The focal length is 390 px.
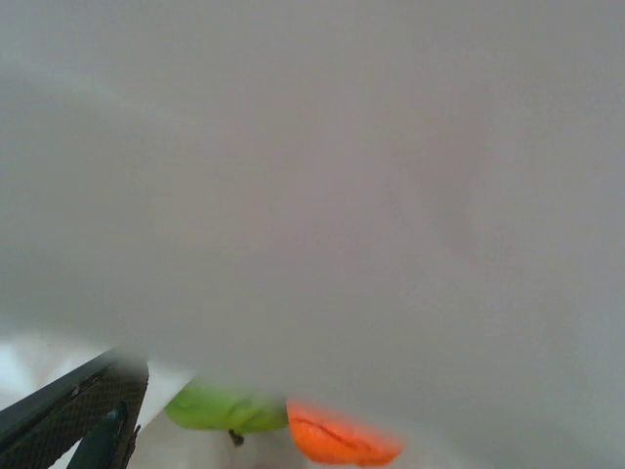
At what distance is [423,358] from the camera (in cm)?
19.9

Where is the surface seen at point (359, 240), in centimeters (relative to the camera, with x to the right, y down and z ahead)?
(2.9, 0.5, 22.3)

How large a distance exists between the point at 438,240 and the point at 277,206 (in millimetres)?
95

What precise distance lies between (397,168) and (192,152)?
0.409 feet

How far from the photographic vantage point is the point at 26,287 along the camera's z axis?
19.6 centimetres

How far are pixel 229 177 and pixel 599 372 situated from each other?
8.47 inches

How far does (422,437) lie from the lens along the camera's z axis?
0.189m

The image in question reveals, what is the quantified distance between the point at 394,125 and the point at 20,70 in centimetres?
24.0

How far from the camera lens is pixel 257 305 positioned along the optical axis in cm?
20.5

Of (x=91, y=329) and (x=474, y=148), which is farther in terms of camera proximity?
(x=474, y=148)

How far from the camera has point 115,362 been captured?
81 mm

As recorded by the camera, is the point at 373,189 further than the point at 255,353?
Yes

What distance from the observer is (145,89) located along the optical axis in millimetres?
239

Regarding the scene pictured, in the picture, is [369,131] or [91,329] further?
[369,131]

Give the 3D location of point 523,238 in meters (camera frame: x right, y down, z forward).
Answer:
(0.117, 0.004, 0.210)

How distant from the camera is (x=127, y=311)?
0.644ft

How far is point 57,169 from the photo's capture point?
8.89 inches

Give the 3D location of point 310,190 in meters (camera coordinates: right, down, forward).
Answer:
(0.000, -0.025, 0.229)

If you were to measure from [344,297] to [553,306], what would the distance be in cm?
10.8

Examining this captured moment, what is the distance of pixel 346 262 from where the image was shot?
0.719 ft

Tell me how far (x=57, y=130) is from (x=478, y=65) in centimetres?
26.5
